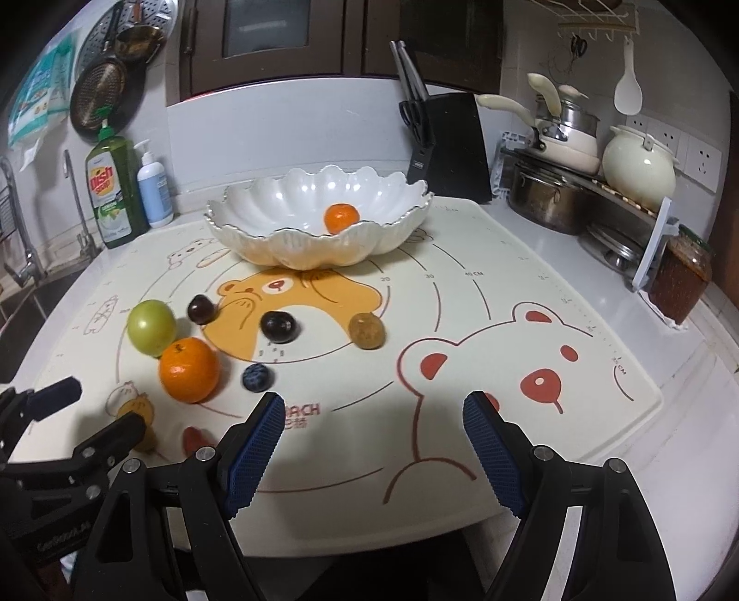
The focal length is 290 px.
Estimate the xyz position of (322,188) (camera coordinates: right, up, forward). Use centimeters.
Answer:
(-8.4, 21.0, 42.6)

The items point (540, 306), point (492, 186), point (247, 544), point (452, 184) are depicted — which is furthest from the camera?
point (492, 186)

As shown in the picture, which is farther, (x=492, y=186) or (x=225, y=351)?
(x=492, y=186)

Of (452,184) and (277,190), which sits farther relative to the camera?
(452,184)

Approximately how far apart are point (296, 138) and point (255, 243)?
377 mm

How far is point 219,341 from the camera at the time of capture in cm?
21.6

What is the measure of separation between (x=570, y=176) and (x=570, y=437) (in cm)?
45.1

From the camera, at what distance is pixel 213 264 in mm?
314

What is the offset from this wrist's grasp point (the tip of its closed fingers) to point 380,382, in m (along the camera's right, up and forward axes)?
(0.004, -0.008, 0.066)

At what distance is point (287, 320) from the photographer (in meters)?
0.212

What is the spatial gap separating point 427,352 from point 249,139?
0.529 metres

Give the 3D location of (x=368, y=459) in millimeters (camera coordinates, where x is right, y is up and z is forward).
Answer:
(-3, -82, 151)

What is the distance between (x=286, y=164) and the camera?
502 millimetres

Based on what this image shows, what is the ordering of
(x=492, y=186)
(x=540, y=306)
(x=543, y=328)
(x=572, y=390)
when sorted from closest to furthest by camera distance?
1. (x=572, y=390)
2. (x=543, y=328)
3. (x=540, y=306)
4. (x=492, y=186)

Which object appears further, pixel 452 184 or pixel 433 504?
pixel 452 184

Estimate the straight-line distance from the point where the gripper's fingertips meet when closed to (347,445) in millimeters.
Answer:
51

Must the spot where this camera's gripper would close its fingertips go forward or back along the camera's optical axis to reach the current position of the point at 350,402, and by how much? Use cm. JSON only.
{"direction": "forward", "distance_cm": 5.2}

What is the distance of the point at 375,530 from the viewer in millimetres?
118

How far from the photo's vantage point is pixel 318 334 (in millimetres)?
229

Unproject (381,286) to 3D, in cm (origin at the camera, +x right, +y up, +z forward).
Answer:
(0.8, 3.2, 28.4)

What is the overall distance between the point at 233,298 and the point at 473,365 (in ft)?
0.755

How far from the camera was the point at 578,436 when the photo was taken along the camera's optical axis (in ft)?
0.506

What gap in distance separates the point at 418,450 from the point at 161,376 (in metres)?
0.175

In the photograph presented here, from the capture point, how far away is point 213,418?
0.162m

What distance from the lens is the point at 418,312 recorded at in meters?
0.254

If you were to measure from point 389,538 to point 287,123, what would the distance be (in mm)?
621

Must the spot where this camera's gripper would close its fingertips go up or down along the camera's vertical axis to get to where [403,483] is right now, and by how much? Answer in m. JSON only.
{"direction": "down", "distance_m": 0.056}
